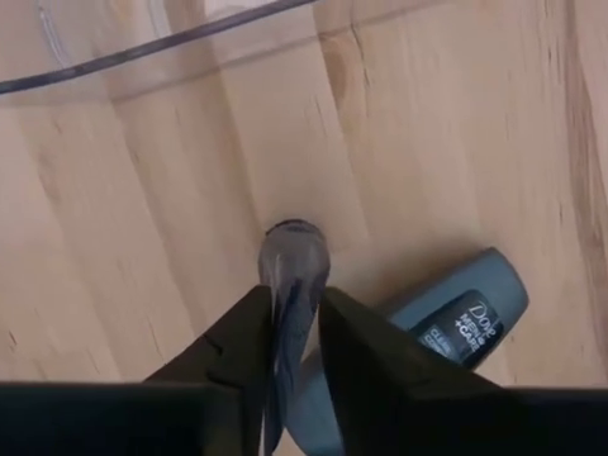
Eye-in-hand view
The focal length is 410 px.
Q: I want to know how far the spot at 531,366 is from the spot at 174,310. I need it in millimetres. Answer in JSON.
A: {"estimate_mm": 177}
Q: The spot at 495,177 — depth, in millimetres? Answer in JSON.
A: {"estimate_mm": 183}
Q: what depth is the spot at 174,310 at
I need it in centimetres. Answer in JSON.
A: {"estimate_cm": 20.3}
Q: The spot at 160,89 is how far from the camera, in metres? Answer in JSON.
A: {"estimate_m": 0.172}
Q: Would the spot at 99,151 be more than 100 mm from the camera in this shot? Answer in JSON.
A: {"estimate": true}
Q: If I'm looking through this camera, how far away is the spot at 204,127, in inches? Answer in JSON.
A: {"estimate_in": 6.9}
